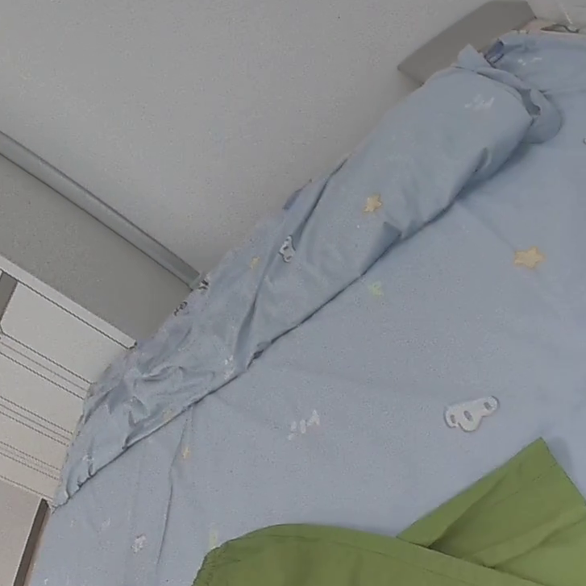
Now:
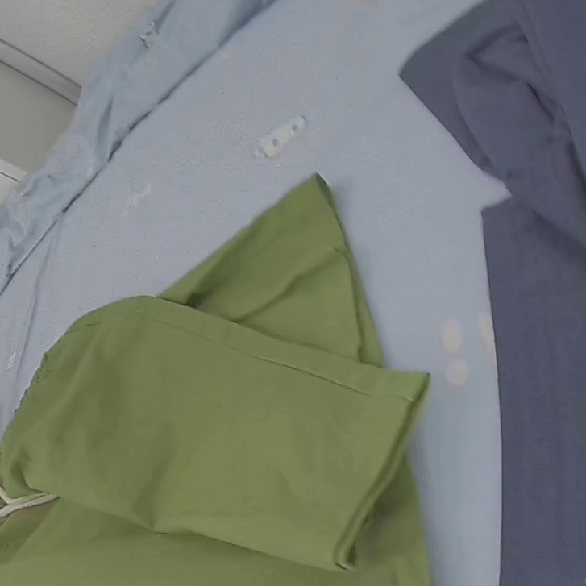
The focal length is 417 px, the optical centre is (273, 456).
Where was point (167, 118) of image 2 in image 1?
[318, 342]
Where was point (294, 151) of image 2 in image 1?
[494, 428]
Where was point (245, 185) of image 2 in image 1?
[445, 461]
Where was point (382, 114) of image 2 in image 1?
[580, 419]
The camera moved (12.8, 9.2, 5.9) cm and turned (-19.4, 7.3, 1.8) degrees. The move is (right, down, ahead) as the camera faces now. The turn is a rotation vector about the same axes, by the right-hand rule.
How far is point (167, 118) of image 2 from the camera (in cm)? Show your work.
Match in image 1: (318, 342)
Lens distortion: too large to triangulate
Depth by eye ≈ 45.2 cm
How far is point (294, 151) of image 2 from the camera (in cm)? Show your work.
Match in image 1: (494, 428)
Lens distortion: too large to triangulate
Depth by eye ≈ 26.6 cm
